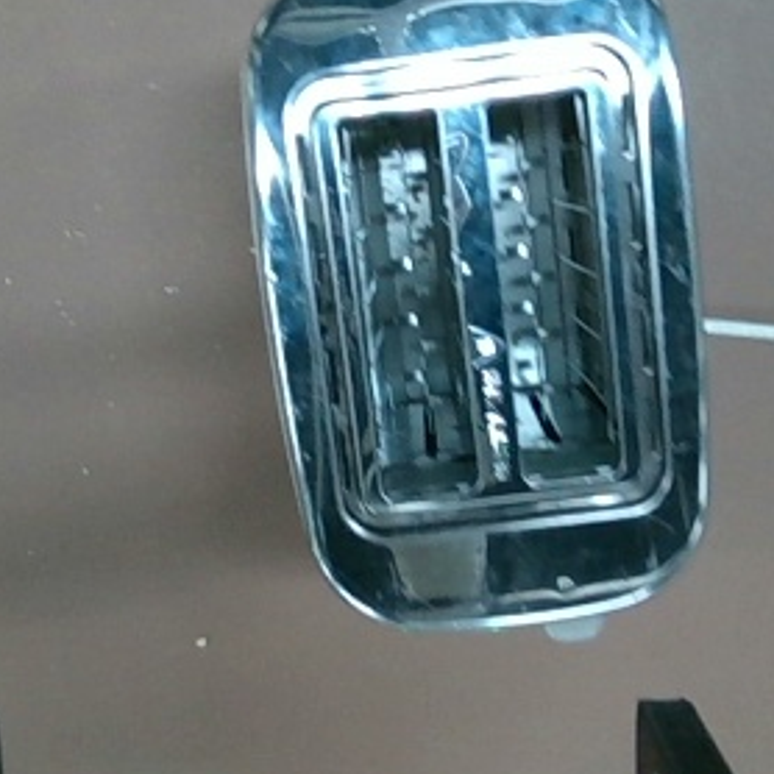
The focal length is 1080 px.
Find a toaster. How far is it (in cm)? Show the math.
Location: (474, 393)
Endpoints: (266, 305), (693, 267)
Size in pixels = sqrt((693 - 266)**2 + (305 - 267)**2) = 429 px
Physical size ~ 15.2 cm
Distance from the camera = focal length * physical size / size in pixels = 1080 * 15.2 / 429 = 38.3 cm
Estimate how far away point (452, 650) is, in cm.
59.2
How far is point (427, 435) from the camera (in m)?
0.443
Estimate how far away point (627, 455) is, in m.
0.390
